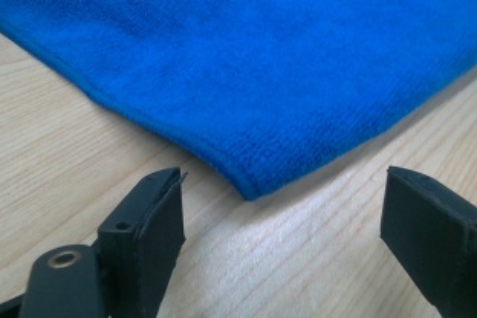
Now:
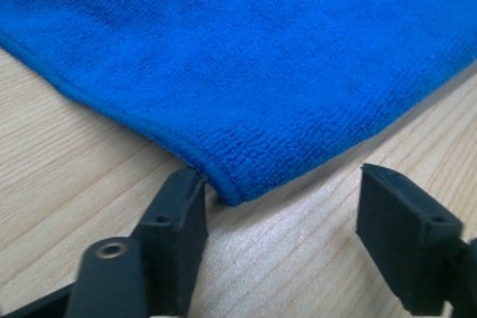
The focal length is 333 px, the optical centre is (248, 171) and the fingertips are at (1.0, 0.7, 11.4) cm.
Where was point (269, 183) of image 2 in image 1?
[282, 179]
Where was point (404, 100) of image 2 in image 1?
[409, 100]
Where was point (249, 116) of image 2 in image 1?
[263, 118]
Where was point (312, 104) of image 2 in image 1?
[322, 105]
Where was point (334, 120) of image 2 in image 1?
[342, 119]
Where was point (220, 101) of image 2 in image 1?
[237, 105]
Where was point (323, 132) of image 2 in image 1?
[332, 131]
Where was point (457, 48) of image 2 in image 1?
[461, 51]
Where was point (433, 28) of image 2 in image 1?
[437, 33]
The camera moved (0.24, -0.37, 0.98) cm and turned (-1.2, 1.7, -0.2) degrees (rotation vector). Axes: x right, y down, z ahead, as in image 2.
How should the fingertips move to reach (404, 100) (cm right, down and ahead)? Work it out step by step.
In image 1: (409, 100)
Lens distortion: small
Corrected for the turn = (409, 100) rotated by (1.2, -1.7, 0.2) degrees = (398, 94)
Shift in x = 398 - 404 = -6 px, too small to triangulate
Depth by eye ≈ 13.4 cm
Right of the camera = (x - centre x) · depth / focal length = (404 - 248) · 13.4 / 333 = 6.3 cm
Down from the camera = (y - centre y) · depth / focal length = (100 - 171) · 13.4 / 333 = -2.9 cm
From the fingertips = (right, down, depth) - fingertips = (6.3, -2.9, 13.4) - (1.0, 0.7, 11.4) = (5.3, -3.6, 2.0) cm
If I closed now, would that point be between the fingertips? no
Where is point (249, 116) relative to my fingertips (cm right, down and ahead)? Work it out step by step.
In image 1: (263, 118)
Lens distortion: small
Corrected for the turn = (263, 118) rotated by (1.2, -1.7, 0.2) degrees = (253, 111)
Shift in y = 111 - 116 = -5 px, too small to triangulate
Depth by eye ≈ 10.3 cm
Right of the camera = (x - centre x) · depth / focal length = (249 - 248) · 10.3 / 333 = 0.0 cm
Down from the camera = (y - centre y) · depth / focal length = (116 - 171) · 10.3 / 333 = -1.7 cm
From the fingertips = (right, down, depth) - fingertips = (0.0, -1.7, 10.3) - (1.0, 0.7, 11.4) = (-1.0, -2.4, -1.1) cm
If I closed now, would that point be between the fingertips? no
